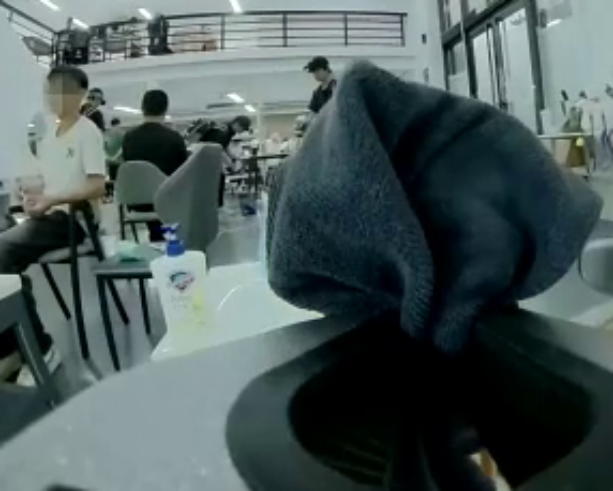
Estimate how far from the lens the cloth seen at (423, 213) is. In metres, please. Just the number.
0.1

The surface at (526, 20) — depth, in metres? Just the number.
2.5

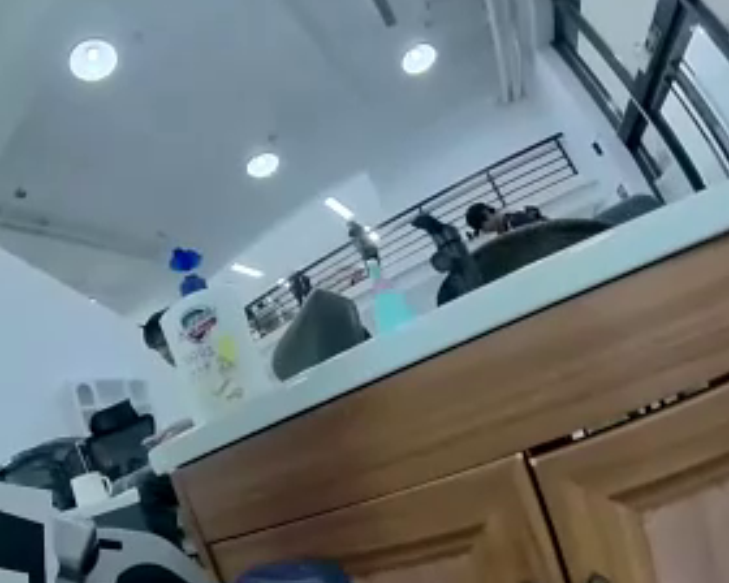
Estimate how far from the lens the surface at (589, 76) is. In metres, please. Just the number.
4.8

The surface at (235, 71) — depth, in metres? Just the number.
4.6

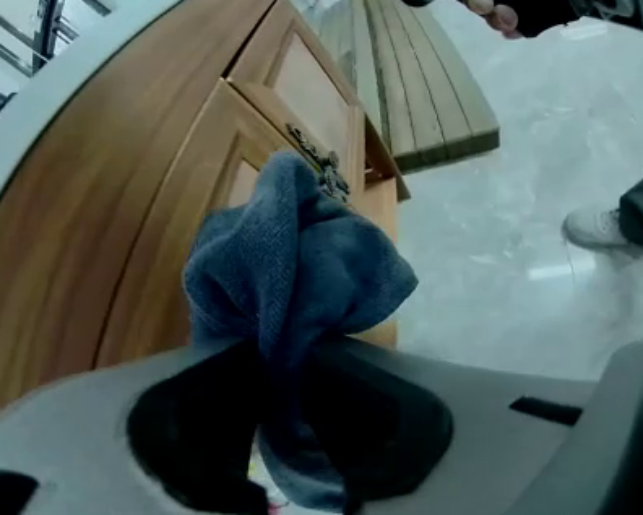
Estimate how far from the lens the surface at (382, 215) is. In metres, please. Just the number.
0.7

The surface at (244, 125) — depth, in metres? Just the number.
0.2

